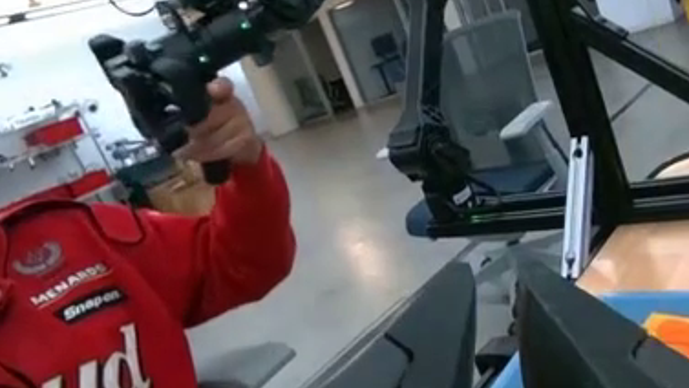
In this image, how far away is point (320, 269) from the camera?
3.65 meters

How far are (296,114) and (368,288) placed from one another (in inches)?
112.27

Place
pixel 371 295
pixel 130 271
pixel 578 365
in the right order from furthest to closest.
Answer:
pixel 371 295 > pixel 130 271 > pixel 578 365

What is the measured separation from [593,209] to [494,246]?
2.19 meters

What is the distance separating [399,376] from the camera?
6.4cm

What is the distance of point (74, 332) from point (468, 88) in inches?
76.76

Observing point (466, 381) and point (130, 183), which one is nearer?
point (466, 381)

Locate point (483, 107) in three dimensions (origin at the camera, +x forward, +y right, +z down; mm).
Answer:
(2306, 556, -347)

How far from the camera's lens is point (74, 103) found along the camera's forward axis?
550.5 centimetres

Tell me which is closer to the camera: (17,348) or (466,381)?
(466,381)

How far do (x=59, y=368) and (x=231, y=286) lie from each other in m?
0.19

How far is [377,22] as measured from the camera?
5.09 m

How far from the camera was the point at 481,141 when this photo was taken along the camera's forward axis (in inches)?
91.59

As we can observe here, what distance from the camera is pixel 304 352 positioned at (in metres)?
2.70

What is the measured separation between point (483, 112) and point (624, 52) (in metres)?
1.79

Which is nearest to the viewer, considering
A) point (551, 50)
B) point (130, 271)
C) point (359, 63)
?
point (551, 50)

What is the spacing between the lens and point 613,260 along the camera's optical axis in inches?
21.97

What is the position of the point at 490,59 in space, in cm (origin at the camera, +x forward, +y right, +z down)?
(227.3, 57.9, -53.1)

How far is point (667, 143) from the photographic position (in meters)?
2.89

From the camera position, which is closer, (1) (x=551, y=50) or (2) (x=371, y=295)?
(1) (x=551, y=50)

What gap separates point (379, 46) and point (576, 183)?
4.70 metres

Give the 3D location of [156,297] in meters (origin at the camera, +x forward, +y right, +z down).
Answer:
(0.701, -0.207, 0.115)

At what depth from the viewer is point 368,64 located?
5.17m
